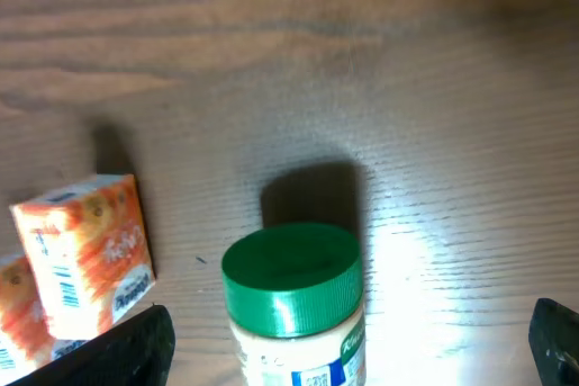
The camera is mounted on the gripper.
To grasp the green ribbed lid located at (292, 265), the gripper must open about 5.8cm.
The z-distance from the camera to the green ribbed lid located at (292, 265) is 15.5cm.
